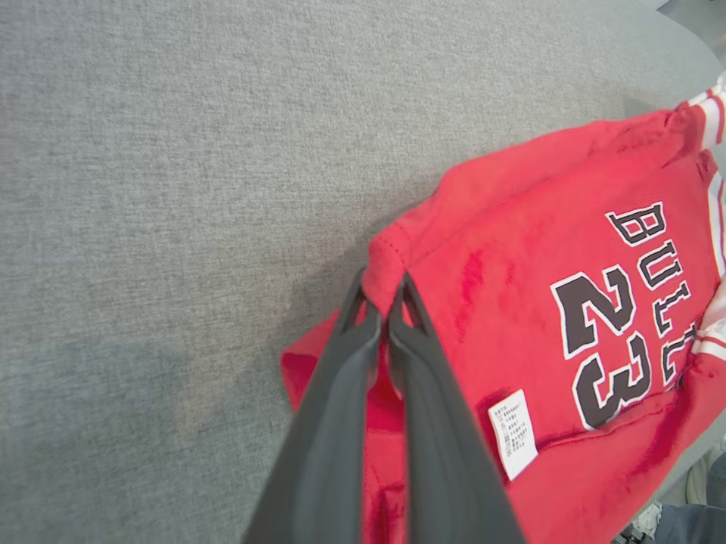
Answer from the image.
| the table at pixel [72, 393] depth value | 10.7 cm. |
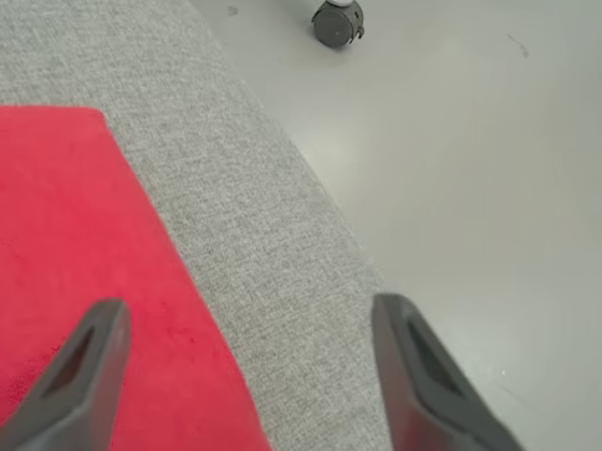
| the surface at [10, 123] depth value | 15.2 cm. |
